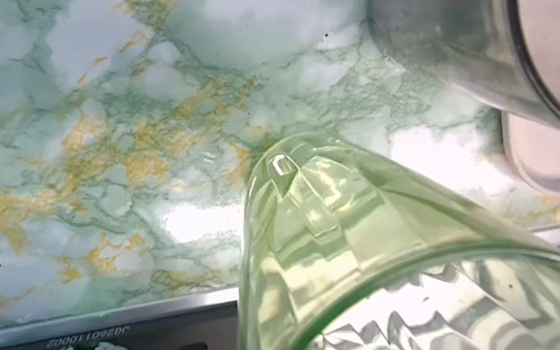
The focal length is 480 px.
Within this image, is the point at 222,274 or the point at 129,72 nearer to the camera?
the point at 129,72

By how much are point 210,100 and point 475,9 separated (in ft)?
0.480

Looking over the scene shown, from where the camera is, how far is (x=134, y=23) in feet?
0.755

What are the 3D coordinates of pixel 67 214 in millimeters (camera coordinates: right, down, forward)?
(-113, 19, 247)

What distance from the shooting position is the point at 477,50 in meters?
0.132

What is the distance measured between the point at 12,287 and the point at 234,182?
5.20 inches

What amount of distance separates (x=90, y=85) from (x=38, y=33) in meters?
0.034

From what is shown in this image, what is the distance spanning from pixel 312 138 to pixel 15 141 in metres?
0.153

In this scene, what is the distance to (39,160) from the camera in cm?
23.9

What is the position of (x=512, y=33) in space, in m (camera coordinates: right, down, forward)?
(0.053, -0.031, 0.113)

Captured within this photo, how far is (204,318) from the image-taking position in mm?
265

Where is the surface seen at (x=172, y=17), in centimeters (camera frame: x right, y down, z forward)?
(-5.4, -7.4, 23.2)

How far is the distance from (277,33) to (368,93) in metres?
0.057

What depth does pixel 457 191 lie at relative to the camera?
276mm

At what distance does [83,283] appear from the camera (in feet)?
0.844

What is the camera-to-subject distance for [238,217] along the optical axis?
261 millimetres

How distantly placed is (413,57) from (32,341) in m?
0.241

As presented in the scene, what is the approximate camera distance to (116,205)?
250 millimetres

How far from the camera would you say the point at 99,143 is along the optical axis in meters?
0.241
